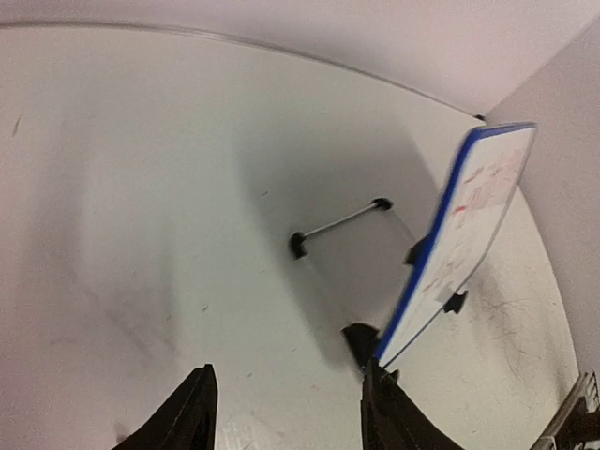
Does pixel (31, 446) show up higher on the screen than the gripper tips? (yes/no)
no
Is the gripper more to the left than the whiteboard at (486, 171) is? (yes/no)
yes
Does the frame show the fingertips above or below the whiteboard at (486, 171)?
below
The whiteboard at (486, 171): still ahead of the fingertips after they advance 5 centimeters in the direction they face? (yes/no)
yes
